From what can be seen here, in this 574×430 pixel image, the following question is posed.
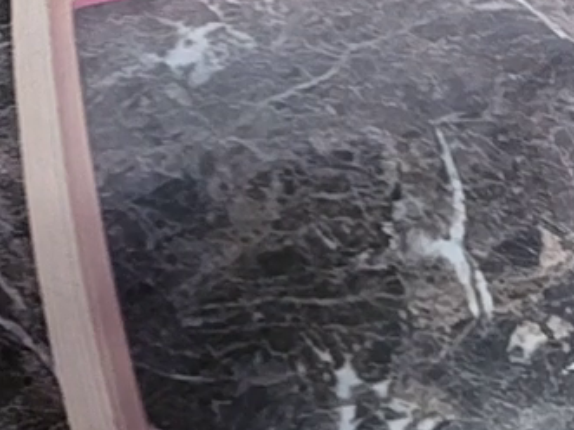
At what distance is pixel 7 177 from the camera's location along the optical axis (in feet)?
0.64

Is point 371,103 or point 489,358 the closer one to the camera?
point 489,358

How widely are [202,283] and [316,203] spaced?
0.154ft

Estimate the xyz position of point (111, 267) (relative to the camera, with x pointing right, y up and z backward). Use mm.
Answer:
(-57, -17, -188)

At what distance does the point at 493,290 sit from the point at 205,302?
0.10 metres

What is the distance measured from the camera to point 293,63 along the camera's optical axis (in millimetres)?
218

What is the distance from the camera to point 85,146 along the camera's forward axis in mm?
200

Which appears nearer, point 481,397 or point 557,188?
point 481,397

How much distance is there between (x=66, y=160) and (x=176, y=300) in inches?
2.49

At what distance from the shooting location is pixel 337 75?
218 mm

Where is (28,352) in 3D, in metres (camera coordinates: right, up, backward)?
(-0.084, -0.043, -0.178)

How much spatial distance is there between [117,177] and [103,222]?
0.054 ft

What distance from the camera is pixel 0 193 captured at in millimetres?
193

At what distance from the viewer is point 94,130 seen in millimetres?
202

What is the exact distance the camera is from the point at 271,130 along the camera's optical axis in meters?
0.21

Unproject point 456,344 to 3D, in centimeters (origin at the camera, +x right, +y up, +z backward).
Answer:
(5.7, -4.3, -19.1)

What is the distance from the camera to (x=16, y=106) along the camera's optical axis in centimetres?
20.3

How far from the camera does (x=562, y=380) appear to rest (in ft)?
0.63

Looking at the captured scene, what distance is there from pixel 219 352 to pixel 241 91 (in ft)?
0.30

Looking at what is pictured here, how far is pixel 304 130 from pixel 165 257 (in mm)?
65

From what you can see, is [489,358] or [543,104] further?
[543,104]
